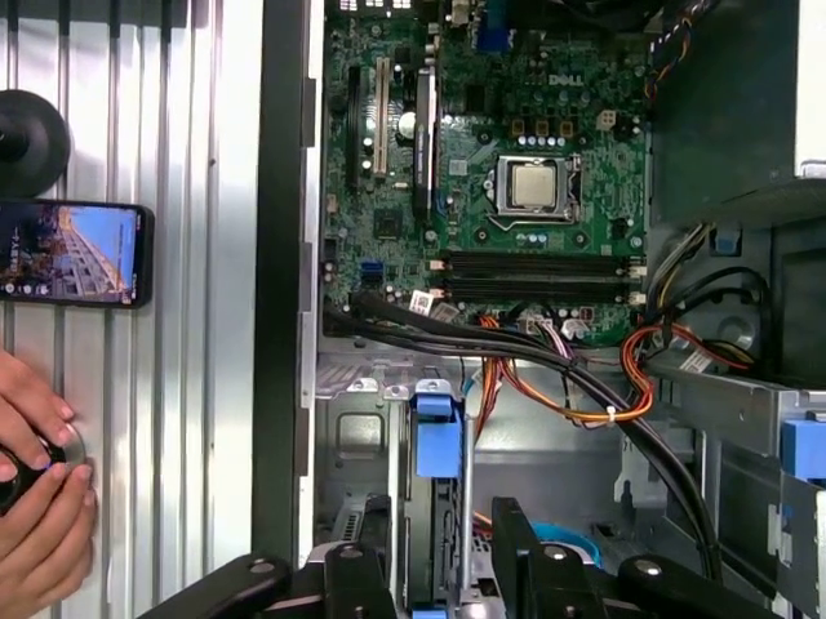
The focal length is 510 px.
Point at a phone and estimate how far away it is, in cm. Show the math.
Position in the image: (70, 252)
Opposite edges: (74, 305), (77, 202)
Size in pixels = sqrt((77 - 74)**2 + (305 - 202)**2) = 103 px
Actual size ~ 7.9 cm
Distance = focal length * actual size / size in pixels = 510 * 7.9 / 103 = 39.1 cm
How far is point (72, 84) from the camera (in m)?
0.399
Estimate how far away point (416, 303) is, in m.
0.320
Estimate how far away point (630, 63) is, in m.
0.387
